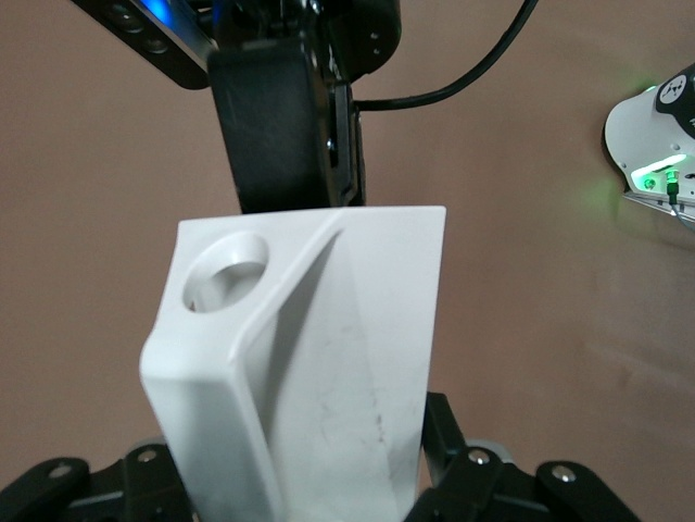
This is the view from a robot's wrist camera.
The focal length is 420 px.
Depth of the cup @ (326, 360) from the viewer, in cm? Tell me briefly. Depth: 12.2 cm.
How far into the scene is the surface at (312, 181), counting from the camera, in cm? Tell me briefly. Roughly 13.9 cm from the viewpoint.
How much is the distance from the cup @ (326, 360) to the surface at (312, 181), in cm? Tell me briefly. ~5.8 cm
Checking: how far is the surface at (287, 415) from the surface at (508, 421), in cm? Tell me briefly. About 53.9 cm, straight-line.
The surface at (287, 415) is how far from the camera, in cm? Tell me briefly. 11.9 cm, roughly.
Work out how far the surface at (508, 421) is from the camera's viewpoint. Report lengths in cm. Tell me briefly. The depth is 57.4 cm.
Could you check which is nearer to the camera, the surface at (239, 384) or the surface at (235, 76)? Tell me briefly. The surface at (239, 384) is closer to the camera.
